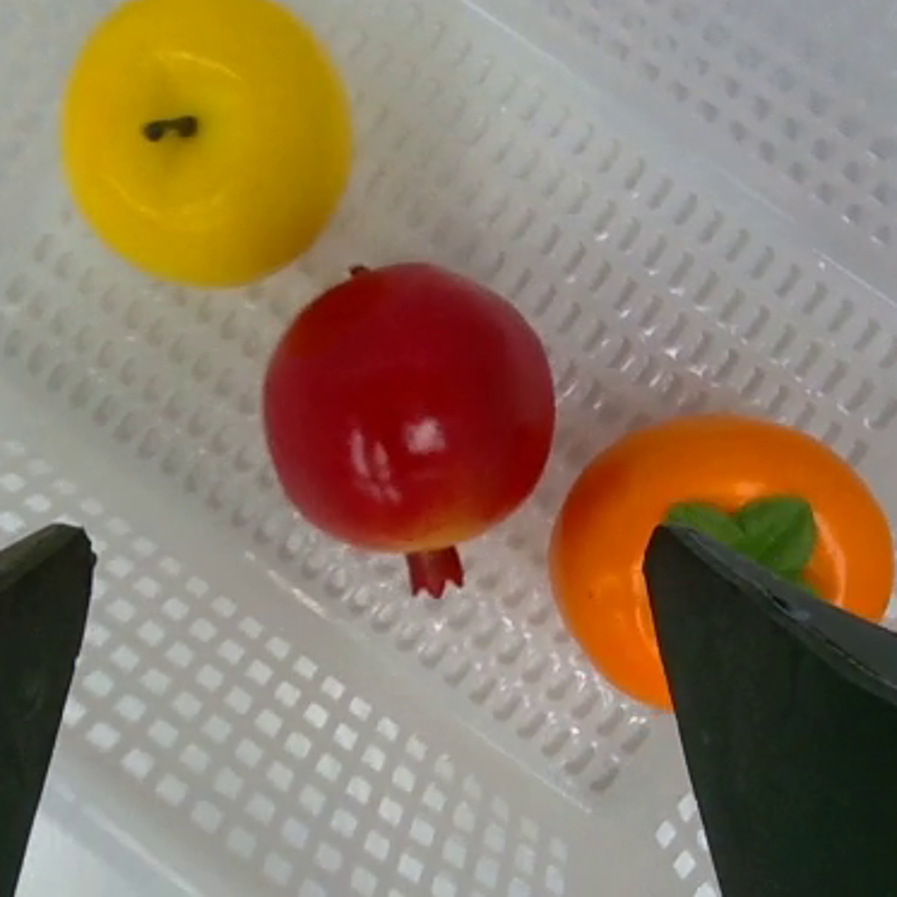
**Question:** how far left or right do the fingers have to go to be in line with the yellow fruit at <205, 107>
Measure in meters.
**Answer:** 0.041 left

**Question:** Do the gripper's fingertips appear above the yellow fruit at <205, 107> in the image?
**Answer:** no

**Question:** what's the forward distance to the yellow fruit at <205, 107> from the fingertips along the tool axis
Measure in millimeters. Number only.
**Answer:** 126

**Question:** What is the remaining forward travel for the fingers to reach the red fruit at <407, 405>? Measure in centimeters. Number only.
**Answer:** 6.4

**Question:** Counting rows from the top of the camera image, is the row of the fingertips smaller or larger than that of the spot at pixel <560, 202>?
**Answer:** larger

